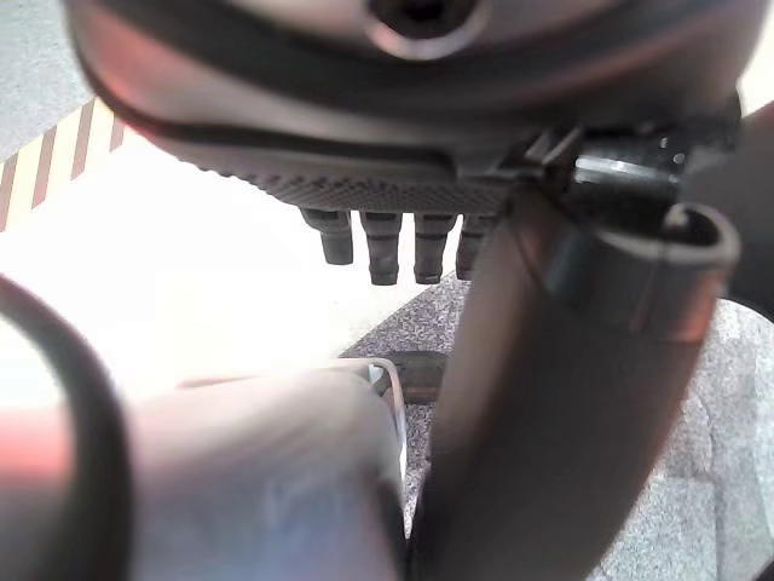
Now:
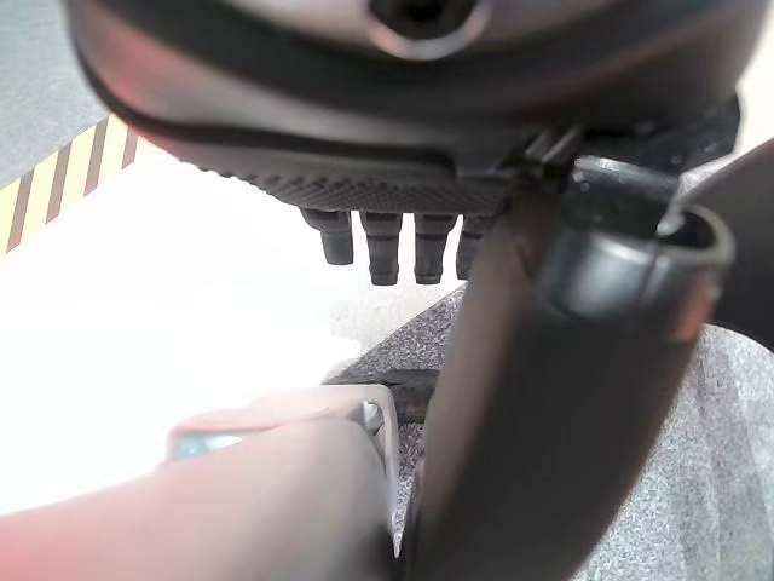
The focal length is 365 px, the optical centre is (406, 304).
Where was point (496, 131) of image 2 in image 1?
on the gripper
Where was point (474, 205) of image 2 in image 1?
on the gripper
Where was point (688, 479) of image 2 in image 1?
[684, 454]
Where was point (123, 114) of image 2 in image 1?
on the gripper
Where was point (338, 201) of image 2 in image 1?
on the gripper
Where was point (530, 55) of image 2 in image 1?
on the gripper
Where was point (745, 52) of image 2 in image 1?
on the gripper
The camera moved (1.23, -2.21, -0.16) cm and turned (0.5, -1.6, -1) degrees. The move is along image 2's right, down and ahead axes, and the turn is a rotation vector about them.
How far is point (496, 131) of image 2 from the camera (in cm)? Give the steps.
Match in image 1: it moves with the camera, so can't triangulate
Estimated depth ≈ 4.7 cm
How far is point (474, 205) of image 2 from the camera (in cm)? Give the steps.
Match in image 1: it moves with the camera, so can't triangulate
Estimated depth ≈ 6.8 cm
